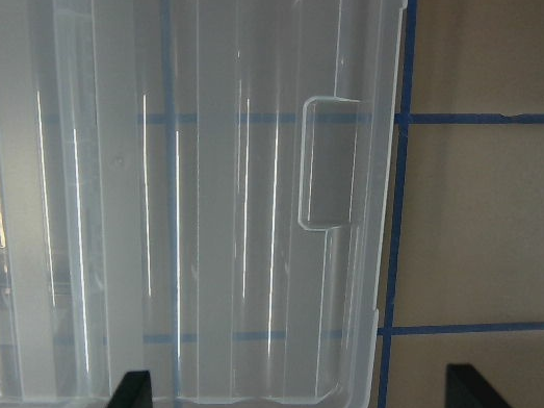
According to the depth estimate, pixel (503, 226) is 53.8 cm from the camera.
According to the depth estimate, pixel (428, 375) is 57.3 cm from the camera.
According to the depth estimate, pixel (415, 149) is 50.7 cm from the camera.
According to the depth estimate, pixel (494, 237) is 54.0 cm from the camera.
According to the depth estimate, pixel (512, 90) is 50.3 cm from the camera.
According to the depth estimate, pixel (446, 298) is 55.2 cm from the camera.
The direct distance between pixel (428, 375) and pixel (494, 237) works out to 17.8 cm.
